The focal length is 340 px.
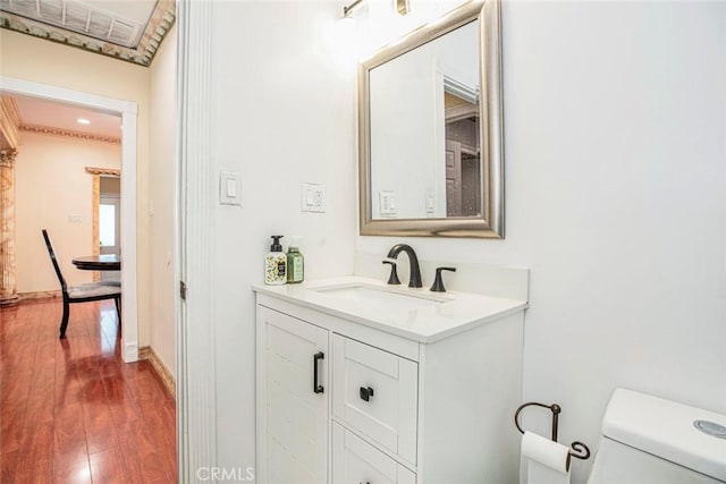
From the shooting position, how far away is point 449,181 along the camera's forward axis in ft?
4.32

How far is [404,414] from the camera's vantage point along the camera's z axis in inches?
29.6

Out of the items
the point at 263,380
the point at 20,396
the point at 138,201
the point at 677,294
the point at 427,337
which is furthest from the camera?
the point at 138,201

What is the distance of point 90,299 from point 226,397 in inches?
118

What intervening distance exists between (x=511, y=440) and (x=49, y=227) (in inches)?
256

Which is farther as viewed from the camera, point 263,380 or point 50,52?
point 50,52

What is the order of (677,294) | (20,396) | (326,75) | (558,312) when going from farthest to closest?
1. (20,396)
2. (326,75)
3. (558,312)
4. (677,294)

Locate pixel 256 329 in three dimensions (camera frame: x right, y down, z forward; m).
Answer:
(-0.41, 0.34, 1.30)

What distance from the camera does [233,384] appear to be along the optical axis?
1262 mm

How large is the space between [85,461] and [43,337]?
8.24 feet

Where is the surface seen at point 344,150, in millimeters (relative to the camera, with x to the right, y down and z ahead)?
(-90, -440, 1625)

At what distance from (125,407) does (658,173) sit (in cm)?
280

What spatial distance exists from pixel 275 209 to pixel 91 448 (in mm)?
1553

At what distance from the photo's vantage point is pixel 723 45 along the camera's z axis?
2.57ft

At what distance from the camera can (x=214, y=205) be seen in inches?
47.8

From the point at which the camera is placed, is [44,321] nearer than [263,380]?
No

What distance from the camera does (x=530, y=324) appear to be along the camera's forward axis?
109 centimetres

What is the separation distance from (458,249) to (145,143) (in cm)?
277

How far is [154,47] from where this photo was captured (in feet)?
8.40

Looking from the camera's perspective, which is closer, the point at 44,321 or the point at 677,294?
the point at 677,294

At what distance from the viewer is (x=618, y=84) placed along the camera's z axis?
3.03ft

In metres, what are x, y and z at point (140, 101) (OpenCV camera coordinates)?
(-1.83, -1.16, 2.79)

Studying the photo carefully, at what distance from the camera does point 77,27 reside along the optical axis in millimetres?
2389
